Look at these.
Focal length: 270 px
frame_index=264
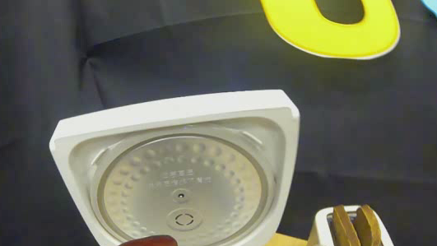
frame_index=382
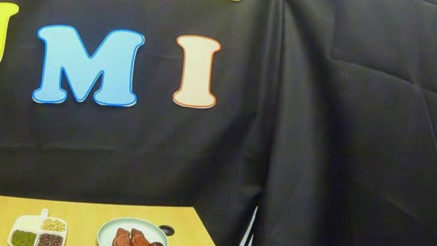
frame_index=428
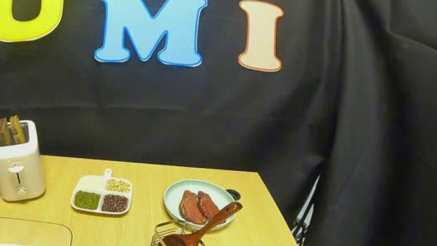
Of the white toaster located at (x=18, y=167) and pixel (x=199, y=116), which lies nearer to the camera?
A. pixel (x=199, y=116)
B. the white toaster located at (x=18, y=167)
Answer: B.
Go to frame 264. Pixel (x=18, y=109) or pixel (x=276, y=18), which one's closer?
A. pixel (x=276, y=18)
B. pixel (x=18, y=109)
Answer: A.
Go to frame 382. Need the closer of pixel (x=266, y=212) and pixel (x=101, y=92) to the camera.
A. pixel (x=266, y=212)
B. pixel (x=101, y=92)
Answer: B.
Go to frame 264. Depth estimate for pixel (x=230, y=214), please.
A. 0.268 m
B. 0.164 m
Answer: A.
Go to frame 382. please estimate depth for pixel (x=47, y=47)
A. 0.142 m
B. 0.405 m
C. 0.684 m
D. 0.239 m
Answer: C.
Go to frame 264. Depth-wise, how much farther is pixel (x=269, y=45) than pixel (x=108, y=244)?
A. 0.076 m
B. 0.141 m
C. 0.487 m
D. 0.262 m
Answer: D.
